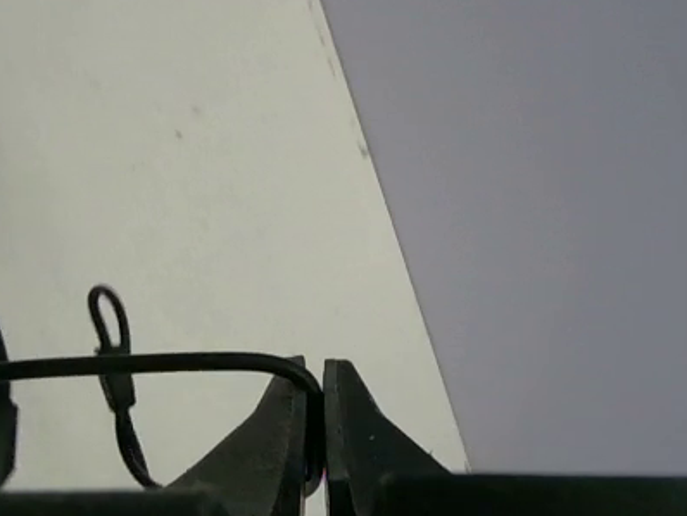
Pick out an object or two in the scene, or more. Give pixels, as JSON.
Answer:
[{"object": "thin black cable", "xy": [194, 363]}]

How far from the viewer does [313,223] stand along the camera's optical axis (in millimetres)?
610

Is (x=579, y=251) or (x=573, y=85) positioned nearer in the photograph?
(x=573, y=85)

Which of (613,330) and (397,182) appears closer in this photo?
(613,330)

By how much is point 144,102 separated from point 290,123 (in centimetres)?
14.8

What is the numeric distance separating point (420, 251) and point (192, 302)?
10.74 inches

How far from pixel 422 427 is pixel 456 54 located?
0.366 meters

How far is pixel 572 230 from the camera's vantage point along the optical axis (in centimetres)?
58.9

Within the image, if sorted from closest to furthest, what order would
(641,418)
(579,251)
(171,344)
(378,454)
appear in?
(378,454), (171,344), (579,251), (641,418)

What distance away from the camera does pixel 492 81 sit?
0.567 meters

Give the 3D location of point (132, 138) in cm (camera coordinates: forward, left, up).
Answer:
(47.1, 14.8, 8.3)

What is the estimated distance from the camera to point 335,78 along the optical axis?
0.637 meters

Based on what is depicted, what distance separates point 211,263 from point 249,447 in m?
0.442

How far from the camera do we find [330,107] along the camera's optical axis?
63.0 centimetres

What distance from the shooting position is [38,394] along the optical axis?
1.361 feet

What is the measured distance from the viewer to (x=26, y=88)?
1.358 ft

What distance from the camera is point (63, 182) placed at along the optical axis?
0.432 metres

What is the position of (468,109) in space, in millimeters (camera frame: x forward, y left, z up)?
(591, -108, 128)
